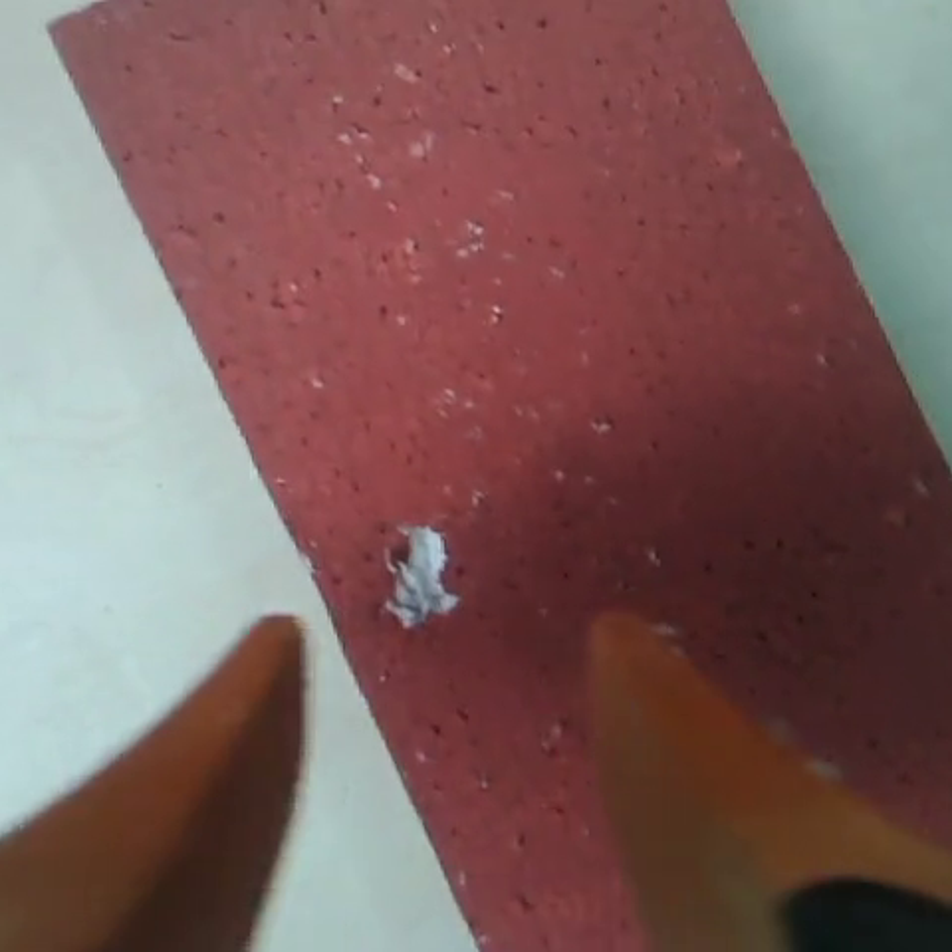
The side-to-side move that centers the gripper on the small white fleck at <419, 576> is 5 millimetres left.
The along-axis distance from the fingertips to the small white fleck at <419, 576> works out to 48 millimetres.
